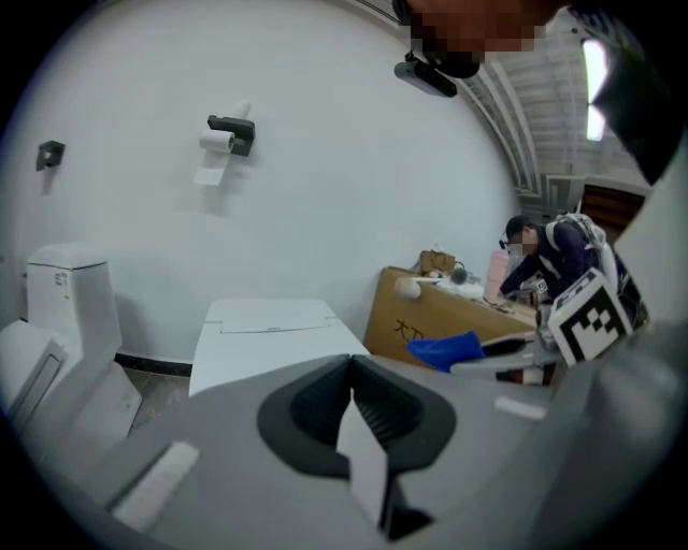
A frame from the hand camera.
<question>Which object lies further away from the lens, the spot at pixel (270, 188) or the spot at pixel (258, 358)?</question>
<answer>The spot at pixel (270, 188).</answer>
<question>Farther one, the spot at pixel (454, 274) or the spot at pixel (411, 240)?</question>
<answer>The spot at pixel (411, 240).</answer>
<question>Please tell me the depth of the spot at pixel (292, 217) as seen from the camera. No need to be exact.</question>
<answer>Around 0.63 m.</answer>
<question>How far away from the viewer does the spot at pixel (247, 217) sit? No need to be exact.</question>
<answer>Around 0.55 m.</answer>
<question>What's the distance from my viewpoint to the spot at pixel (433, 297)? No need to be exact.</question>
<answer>Around 0.58 m.</answer>
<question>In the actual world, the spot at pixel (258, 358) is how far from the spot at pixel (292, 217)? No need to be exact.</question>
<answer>Around 0.53 m.</answer>
